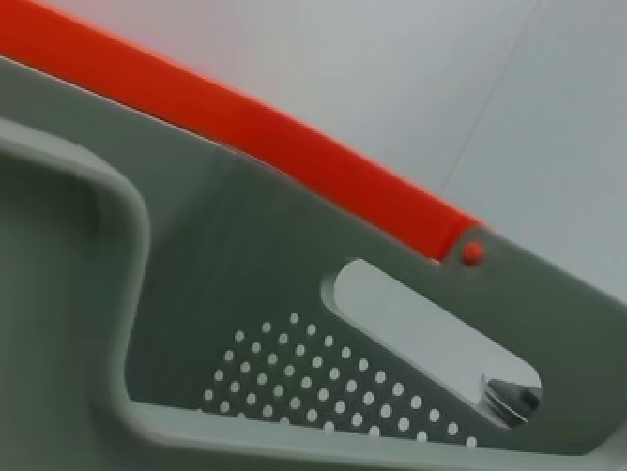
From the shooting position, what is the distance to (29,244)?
0.496 feet

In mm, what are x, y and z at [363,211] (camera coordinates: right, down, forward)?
(21, -10, 480)

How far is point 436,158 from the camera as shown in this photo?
0.643 metres

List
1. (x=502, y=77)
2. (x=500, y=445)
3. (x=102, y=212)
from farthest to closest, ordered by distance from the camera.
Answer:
(x=502, y=77), (x=500, y=445), (x=102, y=212)

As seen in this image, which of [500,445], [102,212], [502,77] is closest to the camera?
[102,212]

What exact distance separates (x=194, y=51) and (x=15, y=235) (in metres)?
0.358

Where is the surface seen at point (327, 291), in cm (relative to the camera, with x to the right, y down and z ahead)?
(0.6, 2.4, 48.7)

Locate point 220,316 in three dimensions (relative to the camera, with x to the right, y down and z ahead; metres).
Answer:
(-0.041, 0.036, 0.501)

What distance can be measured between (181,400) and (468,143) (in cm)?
24.7

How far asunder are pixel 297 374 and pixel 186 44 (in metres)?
0.149

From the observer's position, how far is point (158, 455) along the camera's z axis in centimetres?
18.4

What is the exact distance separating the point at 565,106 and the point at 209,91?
29.6cm

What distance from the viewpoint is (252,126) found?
0.500 meters

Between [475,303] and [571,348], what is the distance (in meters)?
0.046

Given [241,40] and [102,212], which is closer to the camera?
[102,212]

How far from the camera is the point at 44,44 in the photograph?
1.409ft

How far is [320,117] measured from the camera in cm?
56.7

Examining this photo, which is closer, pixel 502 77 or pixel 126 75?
pixel 126 75

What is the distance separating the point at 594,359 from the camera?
403mm

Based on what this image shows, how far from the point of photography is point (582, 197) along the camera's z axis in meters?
0.771

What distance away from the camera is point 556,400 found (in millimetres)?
410

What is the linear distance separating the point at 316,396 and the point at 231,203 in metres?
0.093

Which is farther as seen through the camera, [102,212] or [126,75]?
[126,75]
